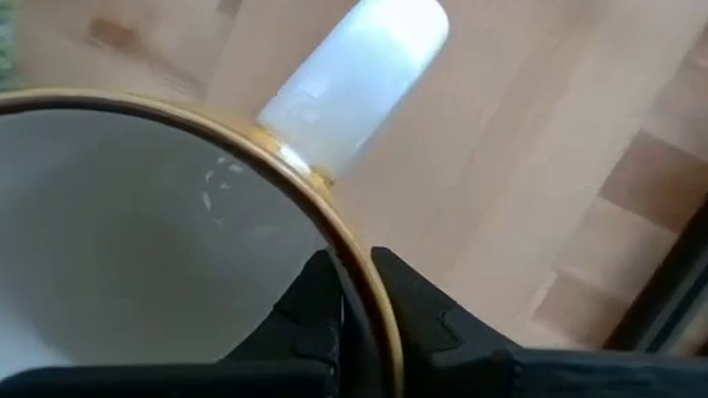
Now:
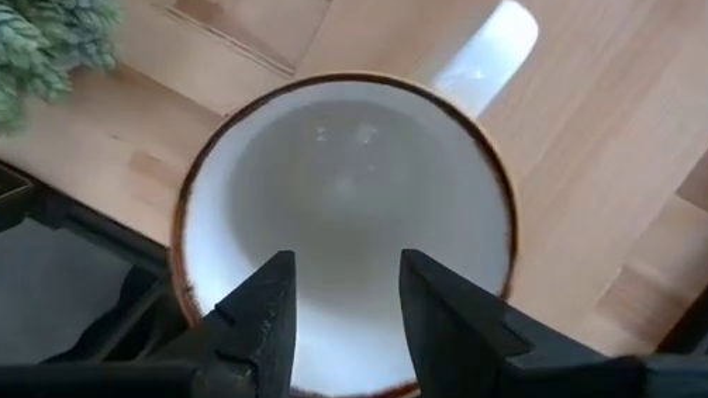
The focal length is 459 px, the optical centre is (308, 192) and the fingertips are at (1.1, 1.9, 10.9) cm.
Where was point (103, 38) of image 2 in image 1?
[1, 76]
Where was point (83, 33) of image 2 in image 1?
out of view
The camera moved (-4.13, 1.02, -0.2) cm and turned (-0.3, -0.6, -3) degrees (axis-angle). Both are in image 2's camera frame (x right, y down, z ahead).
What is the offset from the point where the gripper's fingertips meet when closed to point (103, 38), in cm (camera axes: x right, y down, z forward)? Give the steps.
Same point in image 1: (1, 76)
Lens distortion: small
Without the rotation = (1, 76) rotated by (0.3, 0.6, 3) degrees = (14, 59)
Shift in x = 14 - 103 = -89 px
Pixels from centre = 14 - 308 = -294 px
Depth = (focal length · move right - pixels from centre · move ahead) / shift = (459 · (-4.13) - (-294) · (-0.2)) / (-89) = (-1895.67 - 58.8) / (-89) = -1954.47 / (-89) = 22.0 cm
Right of the camera = (x - centre x) · depth / focal length = (103 - 308) · 22.0 / 459 = -9.8 cm
Down from the camera = (y - centre y) · depth / focal length = (38 - 192) · 22.0 / 459 = -7.4 cm
From the fingertips = (right, down, depth) - fingertips = (-9.8, -7.4, 22.0) - (1.1, 1.9, 10.9) = (-10.9, -9.3, 11.1) cm
If I closed now, would that point be between the fingertips? no
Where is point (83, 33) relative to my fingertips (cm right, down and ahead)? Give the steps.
Same point in image 1: out of view, so can't triangulate
Estimated depth ≈ 20.8 cm
Right of the camera = (x - centre x) · depth / focal length = (83 - 308) · 20.8 / 459 = -10.2 cm
Down from the camera = (y - centre y) · depth / focal length = (33 - 192) · 20.8 / 459 = -7.2 cm
From the fingertips = (right, down, depth) - fingertips = (-10.2, -7.2, 20.8) - (1.1, 1.9, 10.9) = (-11.3, -9.1, 9.9) cm
If I closed now, would that point be between the fingertips? no
